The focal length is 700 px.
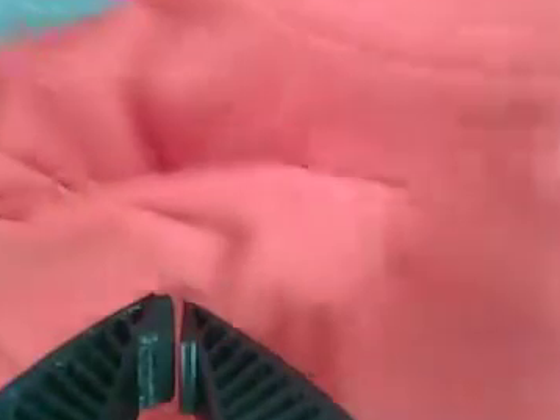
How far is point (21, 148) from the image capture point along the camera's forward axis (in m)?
0.130

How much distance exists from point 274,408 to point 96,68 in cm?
6.9

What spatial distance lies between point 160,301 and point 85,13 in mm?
57

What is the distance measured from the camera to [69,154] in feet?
0.435

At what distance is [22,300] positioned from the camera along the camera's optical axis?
0.139 metres

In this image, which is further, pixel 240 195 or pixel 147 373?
pixel 240 195

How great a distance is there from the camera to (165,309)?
127mm

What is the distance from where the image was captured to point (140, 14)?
0.425 feet

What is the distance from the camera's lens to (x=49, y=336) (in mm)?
142

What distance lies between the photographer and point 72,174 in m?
0.134

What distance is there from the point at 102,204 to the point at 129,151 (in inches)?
0.46

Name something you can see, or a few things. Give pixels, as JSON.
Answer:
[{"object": "red shirt", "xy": [412, 140]}]

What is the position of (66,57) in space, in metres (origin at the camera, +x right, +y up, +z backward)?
(-0.040, 0.028, -0.128)

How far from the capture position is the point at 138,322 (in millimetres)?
124

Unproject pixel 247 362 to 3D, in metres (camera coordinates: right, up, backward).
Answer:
(-0.005, -0.025, -0.116)

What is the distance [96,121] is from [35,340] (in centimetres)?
4.8
